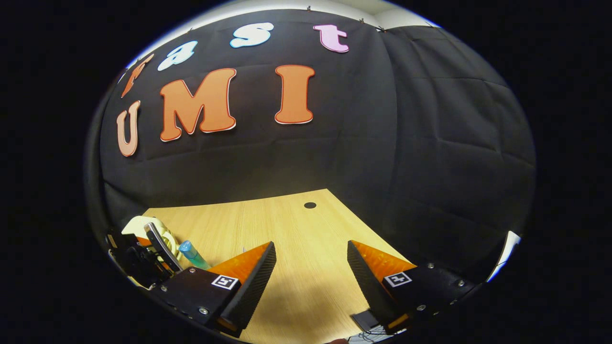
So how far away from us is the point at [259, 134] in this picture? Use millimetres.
The range from the camera to the point at [259, 134] is 587 millimetres.
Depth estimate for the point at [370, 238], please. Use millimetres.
Measured from the camera, the point at [370, 238] is 422 millimetres away.
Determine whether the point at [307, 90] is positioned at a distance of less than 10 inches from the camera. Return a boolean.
false
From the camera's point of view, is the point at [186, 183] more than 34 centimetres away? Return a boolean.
true
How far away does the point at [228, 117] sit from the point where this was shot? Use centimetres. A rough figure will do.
In camera coordinates, the point at [228, 117] has a depth of 51 centimetres.
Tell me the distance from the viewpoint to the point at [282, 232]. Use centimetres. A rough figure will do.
The camera sees the point at [282, 232] at a depth of 48 centimetres.
